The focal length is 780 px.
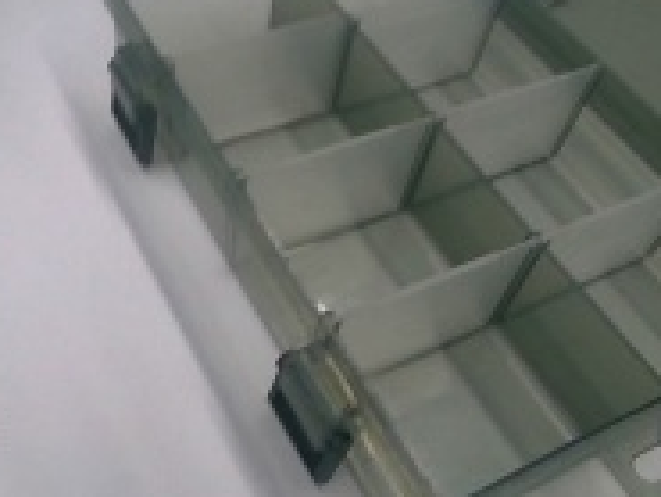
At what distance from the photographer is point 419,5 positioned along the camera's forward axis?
263mm

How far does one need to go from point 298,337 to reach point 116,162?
0.100m

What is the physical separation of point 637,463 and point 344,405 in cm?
6.6

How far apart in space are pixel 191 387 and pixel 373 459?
2.32 inches

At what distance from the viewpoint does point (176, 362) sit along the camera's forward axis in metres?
0.213

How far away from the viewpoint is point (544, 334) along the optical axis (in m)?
0.216

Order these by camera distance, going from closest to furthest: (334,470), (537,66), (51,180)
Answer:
(334,470), (51,180), (537,66)

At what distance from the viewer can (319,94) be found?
10.62 inches

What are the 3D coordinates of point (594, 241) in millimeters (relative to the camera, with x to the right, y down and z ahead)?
(73, -2, 226)

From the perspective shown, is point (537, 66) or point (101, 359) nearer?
point (101, 359)

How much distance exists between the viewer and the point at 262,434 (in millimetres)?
205

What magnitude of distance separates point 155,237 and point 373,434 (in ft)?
0.339

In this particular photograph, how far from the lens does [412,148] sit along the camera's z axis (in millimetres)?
233

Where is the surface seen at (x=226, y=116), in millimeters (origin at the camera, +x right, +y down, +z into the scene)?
(-35, -43, 255)

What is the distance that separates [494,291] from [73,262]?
0.401ft

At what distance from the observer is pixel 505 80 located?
306 mm

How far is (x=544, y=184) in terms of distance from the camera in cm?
27.8

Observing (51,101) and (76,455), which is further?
(51,101)

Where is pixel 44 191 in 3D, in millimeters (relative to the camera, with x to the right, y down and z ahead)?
(-92, -18, 241)

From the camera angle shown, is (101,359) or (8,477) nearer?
(8,477)

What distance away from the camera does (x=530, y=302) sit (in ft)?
0.713

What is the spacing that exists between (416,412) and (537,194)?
9.8cm

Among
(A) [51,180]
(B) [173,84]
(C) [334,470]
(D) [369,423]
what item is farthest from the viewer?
(A) [51,180]
